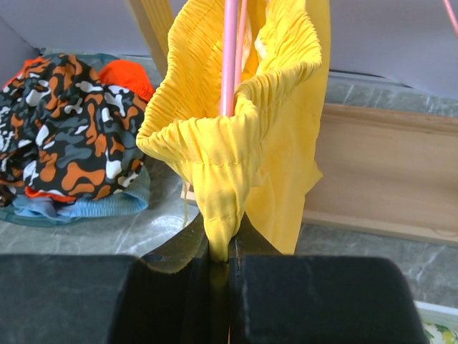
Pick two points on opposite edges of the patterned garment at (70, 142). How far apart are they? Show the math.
Actual size ≈ 24.1 cm
Endpoints: (67, 196), (75, 57)
Apparent size = √((75 - 67)² + (196 - 57)²) = 139 px
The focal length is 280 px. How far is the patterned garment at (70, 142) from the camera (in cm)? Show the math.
Depth = focal length × actual size / apparent size = 280 × 24.1 / 139 = 48.5 cm
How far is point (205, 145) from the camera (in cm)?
8.8
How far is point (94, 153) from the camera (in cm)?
45.1
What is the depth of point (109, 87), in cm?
51.1
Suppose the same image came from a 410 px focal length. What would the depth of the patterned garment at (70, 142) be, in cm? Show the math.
Depth = focal length × actual size / apparent size = 410 × 24.1 / 139 = 71.1 cm
